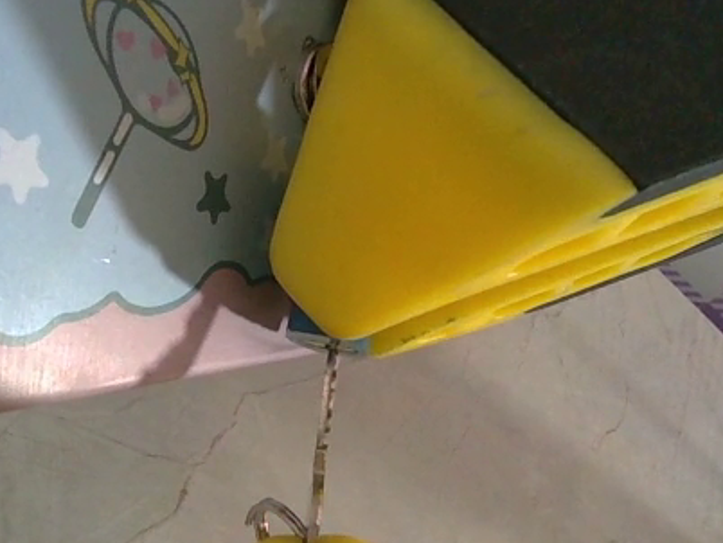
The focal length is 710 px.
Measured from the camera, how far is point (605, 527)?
1.013ft

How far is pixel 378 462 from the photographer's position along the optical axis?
0.25 meters

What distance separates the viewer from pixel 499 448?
300mm

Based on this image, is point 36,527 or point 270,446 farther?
point 270,446

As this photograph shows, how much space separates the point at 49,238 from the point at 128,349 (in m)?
0.02

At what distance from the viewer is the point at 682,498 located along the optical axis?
0.36 m

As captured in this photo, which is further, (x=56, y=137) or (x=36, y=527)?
(x=36, y=527)

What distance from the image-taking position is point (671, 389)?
0.44 meters

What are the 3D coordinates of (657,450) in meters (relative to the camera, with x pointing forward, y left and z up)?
(0.378, -0.155, -0.095)

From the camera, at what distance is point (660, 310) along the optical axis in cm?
50.6

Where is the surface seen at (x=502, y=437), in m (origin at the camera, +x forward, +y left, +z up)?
(0.306, -0.060, -0.072)

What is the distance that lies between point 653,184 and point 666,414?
385mm

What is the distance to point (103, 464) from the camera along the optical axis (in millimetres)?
189

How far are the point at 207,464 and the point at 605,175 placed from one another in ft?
0.57

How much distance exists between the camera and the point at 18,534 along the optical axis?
0.16 m

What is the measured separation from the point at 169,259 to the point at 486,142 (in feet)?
0.13

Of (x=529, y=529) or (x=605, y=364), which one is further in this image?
(x=605, y=364)

